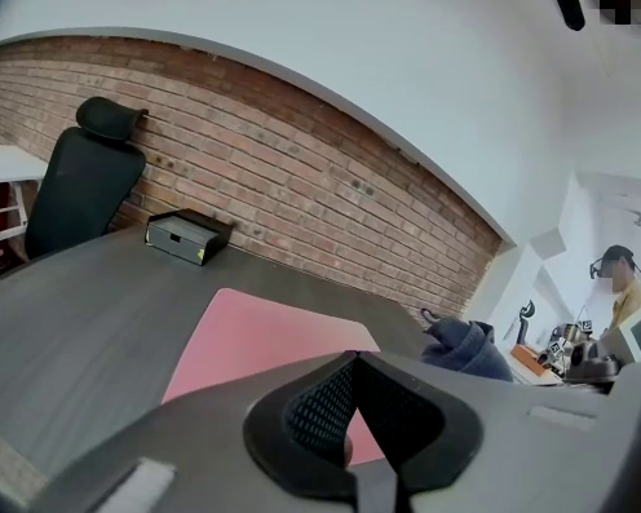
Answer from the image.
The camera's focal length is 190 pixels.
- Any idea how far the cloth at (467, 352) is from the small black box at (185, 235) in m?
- 0.666 m
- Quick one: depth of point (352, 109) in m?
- 0.612 m
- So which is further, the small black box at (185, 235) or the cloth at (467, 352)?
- The small black box
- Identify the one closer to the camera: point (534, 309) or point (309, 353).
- Point (309, 353)
